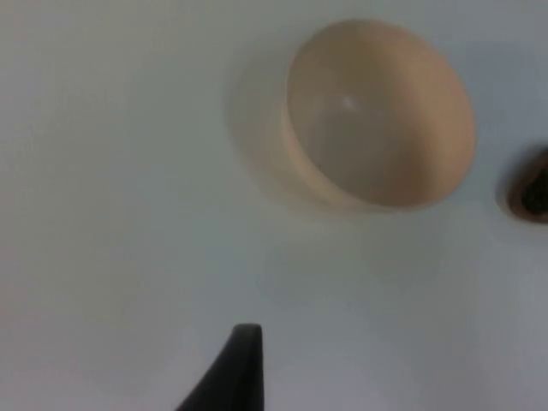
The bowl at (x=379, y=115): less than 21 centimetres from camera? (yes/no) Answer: no
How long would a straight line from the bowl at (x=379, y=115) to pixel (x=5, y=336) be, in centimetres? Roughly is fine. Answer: 32 centimetres
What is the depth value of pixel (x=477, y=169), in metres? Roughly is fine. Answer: 0.46 metres
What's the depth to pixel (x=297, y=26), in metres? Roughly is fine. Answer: 0.45 metres
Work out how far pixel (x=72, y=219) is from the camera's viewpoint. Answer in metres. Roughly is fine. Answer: 0.35 metres
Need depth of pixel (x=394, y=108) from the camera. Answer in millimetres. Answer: 433 millimetres
